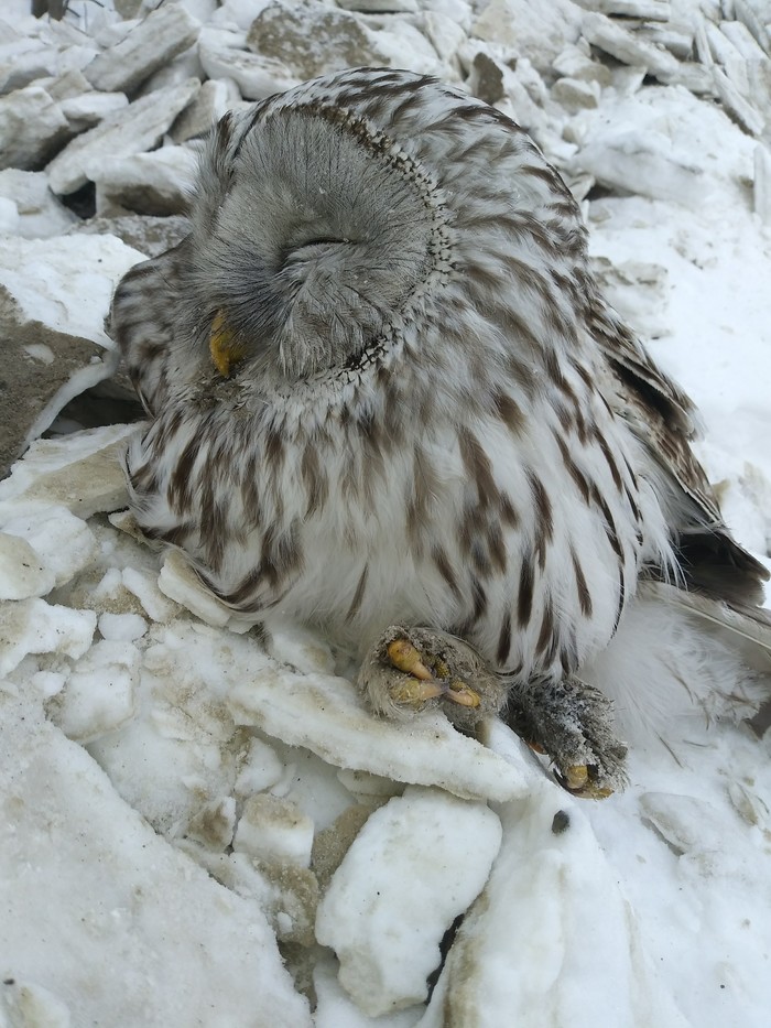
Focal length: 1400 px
[request] the depth at the rock @ (x=404, y=895) (millimetres)? Digits only.
[reply] 615
[request] Need to know how long the snow chunk @ (x=369, y=735) is before moving on. [millimetres] Digits only.
[reply] 142
[request] Quick question, how long is the rock @ (x=404, y=895) (millimetres)? Digits only.
[reply] 98
